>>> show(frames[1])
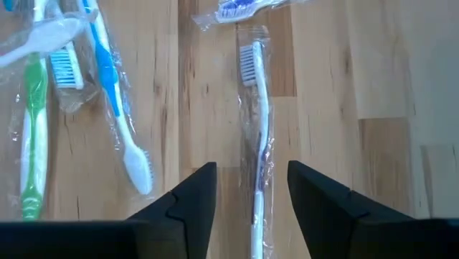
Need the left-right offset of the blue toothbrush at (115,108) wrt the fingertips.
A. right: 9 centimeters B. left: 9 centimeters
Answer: B. left: 9 centimeters
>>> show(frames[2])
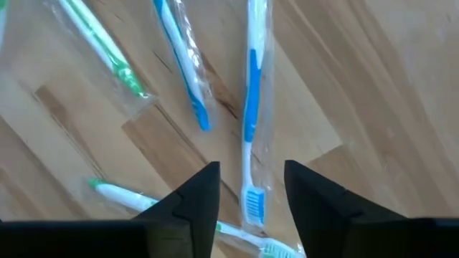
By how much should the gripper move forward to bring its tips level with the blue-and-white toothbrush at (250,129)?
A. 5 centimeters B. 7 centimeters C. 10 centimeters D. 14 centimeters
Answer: A. 5 centimeters
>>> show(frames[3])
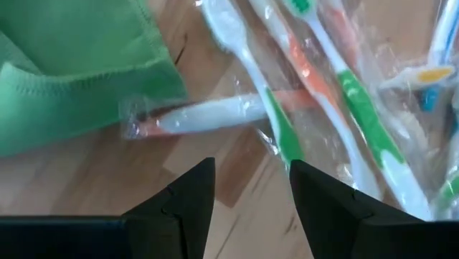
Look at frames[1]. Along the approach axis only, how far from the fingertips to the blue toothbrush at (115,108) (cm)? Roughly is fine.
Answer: 5 centimeters.
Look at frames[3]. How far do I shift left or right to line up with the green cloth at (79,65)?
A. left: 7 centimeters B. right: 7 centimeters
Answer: A. left: 7 centimeters
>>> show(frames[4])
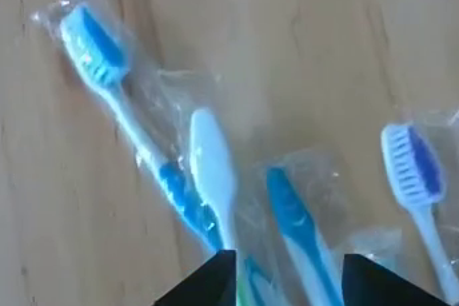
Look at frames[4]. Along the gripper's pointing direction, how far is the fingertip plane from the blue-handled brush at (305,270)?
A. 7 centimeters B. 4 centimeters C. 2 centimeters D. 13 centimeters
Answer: B. 4 centimeters
